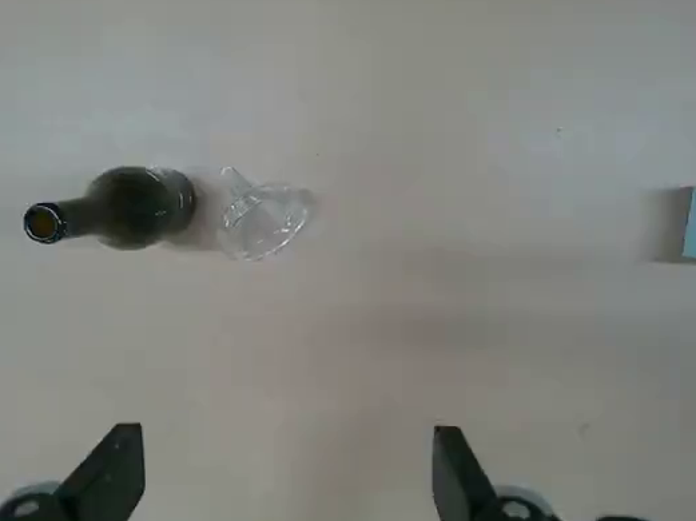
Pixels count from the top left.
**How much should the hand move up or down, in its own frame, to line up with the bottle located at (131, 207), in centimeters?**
Up 6.5 centimeters.

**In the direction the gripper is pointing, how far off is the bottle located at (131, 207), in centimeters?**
33.5 centimeters.

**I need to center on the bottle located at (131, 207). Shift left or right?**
Left.

